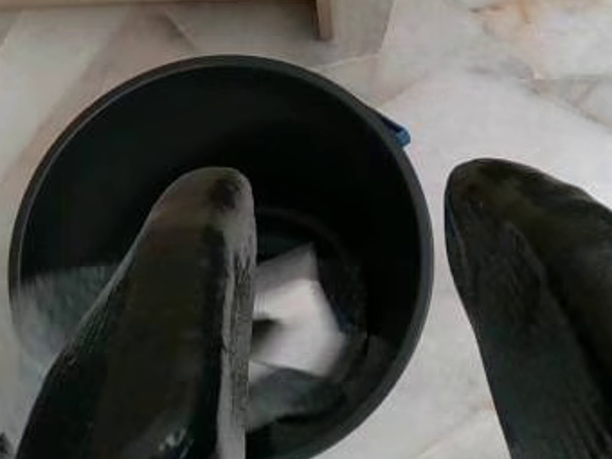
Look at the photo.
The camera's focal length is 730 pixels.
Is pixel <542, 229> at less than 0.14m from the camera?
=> yes
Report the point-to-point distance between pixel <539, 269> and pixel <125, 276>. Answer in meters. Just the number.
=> 0.040
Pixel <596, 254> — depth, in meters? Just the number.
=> 0.069
